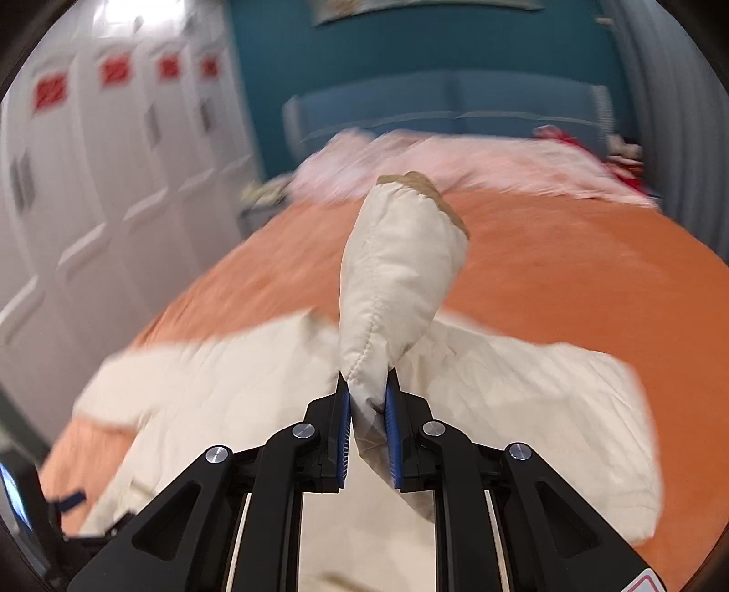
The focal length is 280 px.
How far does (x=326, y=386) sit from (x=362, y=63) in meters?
1.729

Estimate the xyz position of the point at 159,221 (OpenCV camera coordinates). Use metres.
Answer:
(-1.003, -0.406, 1.050)

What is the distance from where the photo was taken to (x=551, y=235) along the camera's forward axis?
56.1cm

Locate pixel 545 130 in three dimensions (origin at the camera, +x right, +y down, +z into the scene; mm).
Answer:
(910, -891, 1010)

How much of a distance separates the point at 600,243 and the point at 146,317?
1.674 meters

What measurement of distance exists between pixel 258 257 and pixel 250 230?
1.115 metres

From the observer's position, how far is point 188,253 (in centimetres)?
125.8

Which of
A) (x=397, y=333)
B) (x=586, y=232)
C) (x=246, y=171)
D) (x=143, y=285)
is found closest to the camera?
(x=397, y=333)

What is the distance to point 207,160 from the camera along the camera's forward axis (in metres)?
1.305

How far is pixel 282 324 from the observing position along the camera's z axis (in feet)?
1.332

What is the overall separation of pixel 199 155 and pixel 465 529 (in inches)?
70.41

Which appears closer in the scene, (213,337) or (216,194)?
(213,337)

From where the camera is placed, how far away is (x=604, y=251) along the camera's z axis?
1.526 feet

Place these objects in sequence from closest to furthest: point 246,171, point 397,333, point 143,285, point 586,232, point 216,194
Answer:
1. point 397,333
2. point 586,232
3. point 143,285
4. point 216,194
5. point 246,171

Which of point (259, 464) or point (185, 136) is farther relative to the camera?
point (185, 136)

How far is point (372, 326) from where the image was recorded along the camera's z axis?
0.113 m

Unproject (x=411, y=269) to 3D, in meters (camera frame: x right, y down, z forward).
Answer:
(0.019, -0.015, 0.119)

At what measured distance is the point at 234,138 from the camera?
1.501 meters

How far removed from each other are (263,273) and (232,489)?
0.637 meters

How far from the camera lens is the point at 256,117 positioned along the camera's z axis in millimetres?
1534

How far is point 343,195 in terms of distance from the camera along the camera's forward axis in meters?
1.097

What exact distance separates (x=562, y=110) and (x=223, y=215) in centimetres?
207.2

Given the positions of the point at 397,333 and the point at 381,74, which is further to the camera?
the point at 381,74
